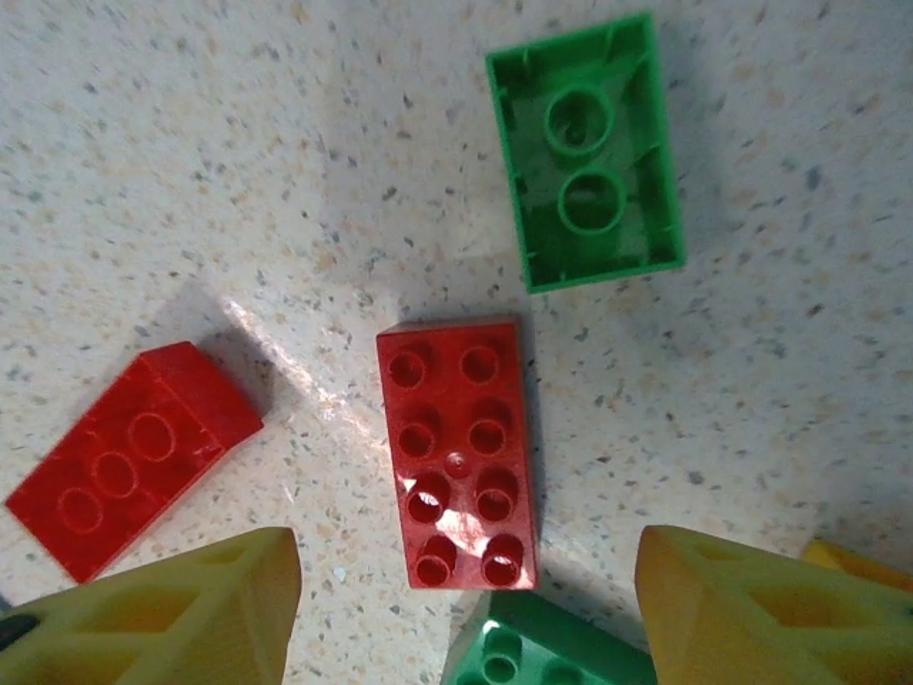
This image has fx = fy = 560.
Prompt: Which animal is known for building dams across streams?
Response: The beaver

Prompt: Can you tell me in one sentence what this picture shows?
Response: It shows red and green toy building bricks scattered on a pale speckled surface, with my yellowish gripper fingers at the bottom.

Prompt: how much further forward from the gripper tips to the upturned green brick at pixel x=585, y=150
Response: 4.6 cm

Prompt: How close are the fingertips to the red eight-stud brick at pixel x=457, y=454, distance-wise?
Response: 3.7 cm

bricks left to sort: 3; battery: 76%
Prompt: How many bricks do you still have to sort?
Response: I have 3 bricks left to sort.

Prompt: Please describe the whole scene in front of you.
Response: I'm looking down at a pale, speckled surface with several toy bricks on it. A red brick sits stud-side up in the middle, with an upturned red brick to the left, an upturned green one above and another green one partly cut off at the bottom. My two yellowish gripper fingers reach in from the lower corners, and a bit of something yellow shows by the right edge.

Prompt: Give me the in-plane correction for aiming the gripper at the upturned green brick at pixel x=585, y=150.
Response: Right: 2.3 cm / up: 5.9 cm

